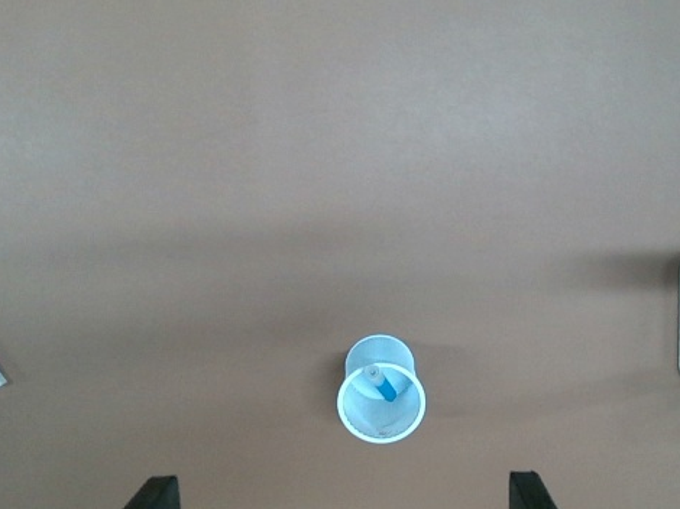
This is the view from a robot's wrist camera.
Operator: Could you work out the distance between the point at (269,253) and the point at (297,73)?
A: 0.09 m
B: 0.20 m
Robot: B
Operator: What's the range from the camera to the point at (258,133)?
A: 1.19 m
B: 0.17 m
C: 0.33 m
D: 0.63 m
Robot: D
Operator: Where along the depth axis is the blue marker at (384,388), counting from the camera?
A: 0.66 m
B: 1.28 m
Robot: A
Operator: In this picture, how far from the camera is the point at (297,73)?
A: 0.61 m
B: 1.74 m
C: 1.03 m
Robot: A
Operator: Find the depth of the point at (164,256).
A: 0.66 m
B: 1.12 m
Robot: A
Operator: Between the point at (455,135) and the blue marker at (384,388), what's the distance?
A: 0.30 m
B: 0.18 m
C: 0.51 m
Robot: A
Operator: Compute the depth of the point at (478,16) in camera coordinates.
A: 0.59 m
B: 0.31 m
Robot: A
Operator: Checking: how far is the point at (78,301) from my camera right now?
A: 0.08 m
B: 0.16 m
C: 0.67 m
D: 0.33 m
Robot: C
